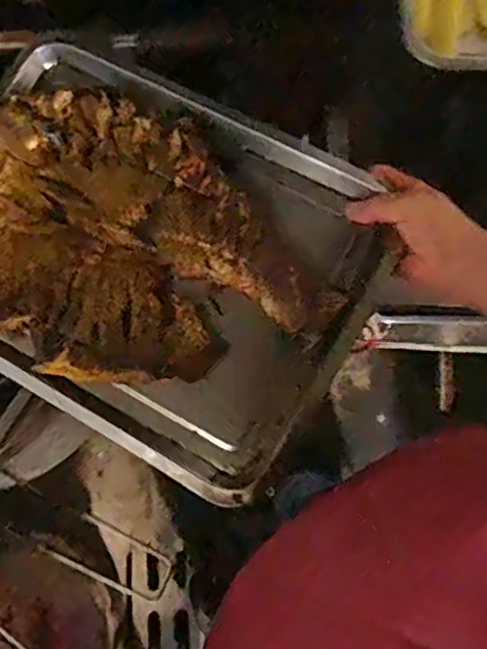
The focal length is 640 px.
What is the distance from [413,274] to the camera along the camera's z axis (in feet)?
1.677

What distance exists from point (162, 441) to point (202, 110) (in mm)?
287

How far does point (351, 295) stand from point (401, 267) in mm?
45

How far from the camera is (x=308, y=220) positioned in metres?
0.536

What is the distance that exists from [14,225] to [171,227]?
0.140 m

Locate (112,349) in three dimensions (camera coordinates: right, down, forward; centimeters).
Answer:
(-10.8, 2.0, 52.2)

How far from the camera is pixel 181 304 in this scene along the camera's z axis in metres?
0.527

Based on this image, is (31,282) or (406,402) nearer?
(406,402)

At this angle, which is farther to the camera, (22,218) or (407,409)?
(22,218)

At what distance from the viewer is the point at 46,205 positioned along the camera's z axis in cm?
56.1

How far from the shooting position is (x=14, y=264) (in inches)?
21.33

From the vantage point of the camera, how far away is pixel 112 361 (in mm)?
522

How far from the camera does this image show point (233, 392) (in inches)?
20.43

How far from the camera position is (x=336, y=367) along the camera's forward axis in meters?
0.512

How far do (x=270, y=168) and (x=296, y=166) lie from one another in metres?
0.022

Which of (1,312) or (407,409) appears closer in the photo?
(407,409)

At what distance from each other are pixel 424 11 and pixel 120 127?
28.7cm

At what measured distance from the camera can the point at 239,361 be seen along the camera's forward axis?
522 millimetres

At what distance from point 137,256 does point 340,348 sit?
18.5cm

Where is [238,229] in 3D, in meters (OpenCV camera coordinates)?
(-0.004, -0.079, 0.531)

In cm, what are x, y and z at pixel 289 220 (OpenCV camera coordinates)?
(3.9, -8.7, 53.8)
